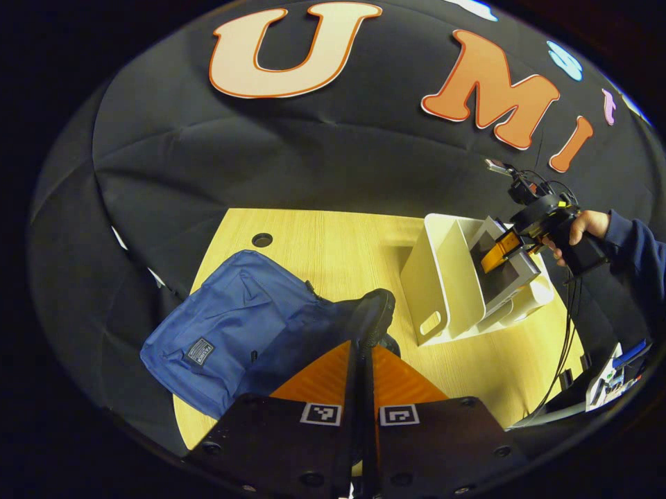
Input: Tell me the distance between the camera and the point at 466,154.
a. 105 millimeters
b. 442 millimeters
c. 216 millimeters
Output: b. 442 millimeters
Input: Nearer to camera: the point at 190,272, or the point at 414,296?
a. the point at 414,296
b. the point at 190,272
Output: a. the point at 414,296
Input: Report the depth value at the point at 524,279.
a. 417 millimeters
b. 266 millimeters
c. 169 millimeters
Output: b. 266 millimeters
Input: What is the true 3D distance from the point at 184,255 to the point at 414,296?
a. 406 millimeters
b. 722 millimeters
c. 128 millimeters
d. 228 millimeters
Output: b. 722 millimeters
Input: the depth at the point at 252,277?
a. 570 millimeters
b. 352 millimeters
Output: b. 352 millimeters
